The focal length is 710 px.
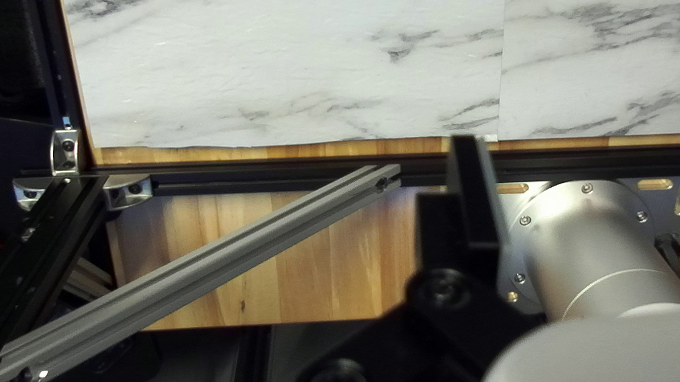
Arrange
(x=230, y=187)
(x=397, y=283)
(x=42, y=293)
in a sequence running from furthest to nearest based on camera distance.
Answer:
(x=397, y=283), (x=230, y=187), (x=42, y=293)

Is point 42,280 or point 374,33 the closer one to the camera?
point 42,280

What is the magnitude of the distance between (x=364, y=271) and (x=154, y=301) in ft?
0.770

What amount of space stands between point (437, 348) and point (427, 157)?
460 mm

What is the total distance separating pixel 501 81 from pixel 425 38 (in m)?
0.067

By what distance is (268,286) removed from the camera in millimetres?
612

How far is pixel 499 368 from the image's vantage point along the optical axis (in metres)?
0.075

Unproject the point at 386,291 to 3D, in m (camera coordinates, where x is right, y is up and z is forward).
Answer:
(0.041, -0.086, 0.615)

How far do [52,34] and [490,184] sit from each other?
1.497 feet

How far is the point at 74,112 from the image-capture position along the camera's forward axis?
1.749 feet

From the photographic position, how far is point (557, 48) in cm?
50.9

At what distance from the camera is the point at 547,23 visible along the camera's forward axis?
1.642 ft

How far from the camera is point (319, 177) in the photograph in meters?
0.545

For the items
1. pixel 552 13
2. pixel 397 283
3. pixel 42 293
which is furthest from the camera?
pixel 397 283

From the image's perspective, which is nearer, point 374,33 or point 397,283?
point 374,33

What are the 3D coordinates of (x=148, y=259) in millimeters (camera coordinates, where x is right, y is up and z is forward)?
(-155, -56, 597)

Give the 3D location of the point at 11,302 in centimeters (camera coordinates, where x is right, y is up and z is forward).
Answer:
(-17.1, -5.8, 38.9)

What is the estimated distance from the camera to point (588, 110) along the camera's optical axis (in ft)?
1.748

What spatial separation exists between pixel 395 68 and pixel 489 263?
42.0 centimetres

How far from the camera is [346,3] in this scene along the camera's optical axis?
49.3 cm

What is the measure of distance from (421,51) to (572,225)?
0.557 feet

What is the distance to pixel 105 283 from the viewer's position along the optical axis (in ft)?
1.991

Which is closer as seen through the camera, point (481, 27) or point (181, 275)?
point (181, 275)
